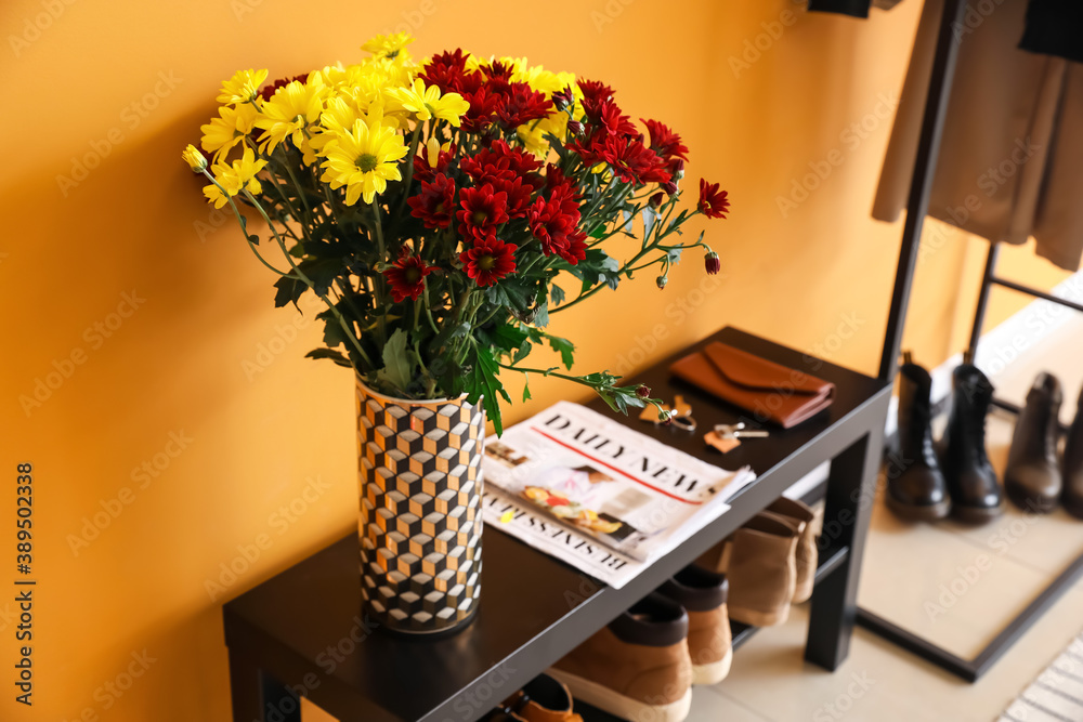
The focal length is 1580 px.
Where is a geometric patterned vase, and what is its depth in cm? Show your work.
Position in the image: (420, 510)
Edges: (416, 402), (425, 633)
Span in pixels = sqrt((425 - 416)^2 + (633 - 402)^2) = 231 px
Actual span ≈ 20.5 cm
Distance = focal length * actual span / span in pixels = 1580 * 20.5 / 231 = 140.2 cm
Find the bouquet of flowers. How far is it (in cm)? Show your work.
Position in the image: (447, 211)
Edges: (183, 155), (716, 254)
Span in pixels = sqrt((716 - 183)^2 + (254 - 155)^2) = 542 px
Actual span ≈ 44.2 cm
Distance = focal length * actual span / span in pixels = 1580 * 44.2 / 542 = 128.8 cm
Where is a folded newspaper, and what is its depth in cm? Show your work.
Position in the image: (599, 490)
Edges: (484, 473), (725, 510)
Span in pixels = sqrt((725 - 484)^2 + (510 - 473)^2) = 244 px
Actual span ≈ 25.2 cm
Distance = focal length * actual span / span in pixels = 1580 * 25.2 / 244 = 163.2 cm
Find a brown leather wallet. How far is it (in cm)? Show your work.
Position in the image: (756, 384)
Edges: (674, 363), (827, 406)
Span in pixels = sqrt((827 - 674)^2 + (406 - 363)^2) = 159 px
Actual span ≈ 18.3 cm
Distance = focal length * actual span / span in pixels = 1580 * 18.3 / 159 = 181.8 cm
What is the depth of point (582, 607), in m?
1.494
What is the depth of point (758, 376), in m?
1.826
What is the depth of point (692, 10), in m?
1.751
